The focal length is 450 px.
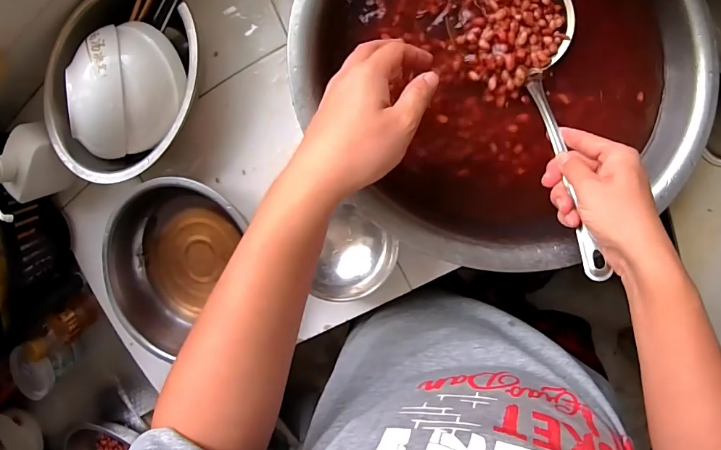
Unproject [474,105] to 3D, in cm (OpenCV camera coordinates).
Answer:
(11.3, -12.4, 43.6)

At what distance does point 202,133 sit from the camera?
1.707 feet

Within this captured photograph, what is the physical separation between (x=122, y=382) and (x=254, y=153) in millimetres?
439

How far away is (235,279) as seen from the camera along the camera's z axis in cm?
28.7

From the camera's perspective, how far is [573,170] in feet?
1.108

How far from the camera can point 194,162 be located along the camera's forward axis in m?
0.525

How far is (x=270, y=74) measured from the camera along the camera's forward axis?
506mm

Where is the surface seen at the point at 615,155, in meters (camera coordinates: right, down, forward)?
(0.198, -0.059, 0.310)

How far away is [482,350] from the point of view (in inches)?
16.67

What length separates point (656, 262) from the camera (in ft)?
0.908

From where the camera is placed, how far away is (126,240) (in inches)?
19.86

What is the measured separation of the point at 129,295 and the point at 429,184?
15.51 inches

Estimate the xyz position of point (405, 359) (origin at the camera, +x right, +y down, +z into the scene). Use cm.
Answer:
(4.2, 13.4, 43.0)

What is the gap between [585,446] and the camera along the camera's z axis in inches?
10.33
